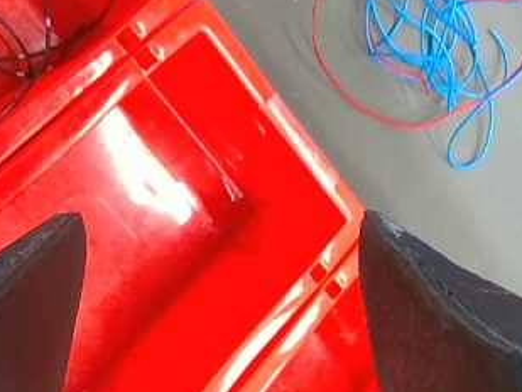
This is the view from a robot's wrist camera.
The depth of the surface at 296,380 minus the depth of the surface at 102,330 comes out to 52 millimetres.
The surface at 345,257 is at a depth of 280 millimetres.
Measured from the camera, the closer of the surface at 97,316 and the surface at 394,53 is the surface at 97,316.
Looking through the camera, the surface at 365,188 is about 382 millimetres away.
The direct distance between the surface at 102,330 and the surface at 97,316 works out to 7 millimetres.
The surface at 267,158 lies at roughly 286 millimetres from the camera.
